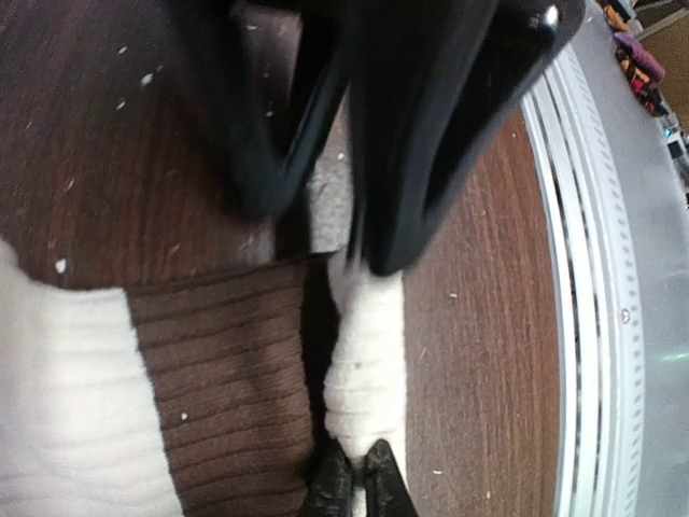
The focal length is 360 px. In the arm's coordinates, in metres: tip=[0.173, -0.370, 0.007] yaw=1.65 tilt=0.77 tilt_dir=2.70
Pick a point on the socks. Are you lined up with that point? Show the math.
Socks: pixel (231, 366)
Going straight down, the gripper lands at: (348, 451)
Offset right in the image ≈ -0.034 m
Offset up in the image ≈ 0.026 m
Image right, in the arm's axes = (cos(yaw), sin(yaw)) = (cos(1.65), sin(1.65)) = (-0.079, 0.997)
Image up, in the arm's axes = (-sin(yaw), cos(yaw)) = (-0.997, -0.079)
Move = offset right × image right + offset up × image up = -0.034 × (-0.079, 0.997) + 0.026 × (-0.997, -0.079) = (-0.023, -0.036) m
Target = tip + move = (0.173, -0.370) + (-0.023, -0.036) = (0.150, -0.406) m
Length of the move = √((-0.023)² + (-0.036)²) = 0.043 m
Lined up (within 0.02 m)? 0.043 ≥ 0.02, so no
